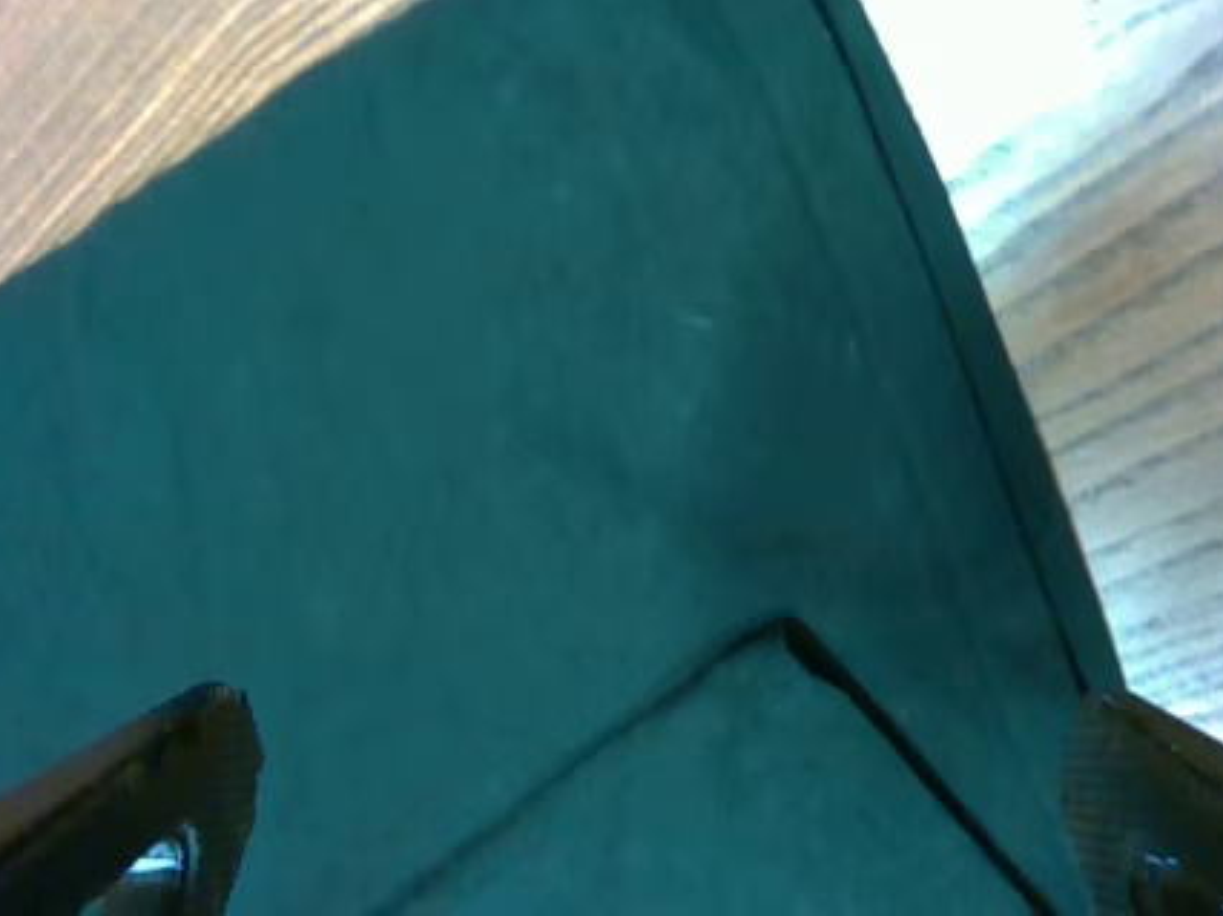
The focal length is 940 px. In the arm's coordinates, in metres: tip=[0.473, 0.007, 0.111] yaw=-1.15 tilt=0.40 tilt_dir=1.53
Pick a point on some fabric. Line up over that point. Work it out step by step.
Fabric: pixel (503, 389)
Spot straight below the gripper: (851, 431)
Error right in the image ≈ -0.085 m
Error up in the image ≈ 0.001 m
Image right, in the arm's axes = (cos(yaw), sin(yaw)) = (cos(-1.15), sin(-1.15)) = (0.408, -0.913)
Image up, in the arm's axes = (-sin(yaw), cos(yaw)) = (0.913, 0.408)
Move = error right × image right + error up × image up = -0.085 × (0.408, -0.913) + 0.001 × (0.913, 0.408) = (-0.034, 0.078) m
Target = tip + move = (0.473, 0.007) + (-0.034, 0.078) = (0.439, 0.085) m
Distance to move = √((-0.034)² + 0.078²) = 0.085 m
Lined up already (within 0.02 m)? 0.085 ≥ 0.02, so no
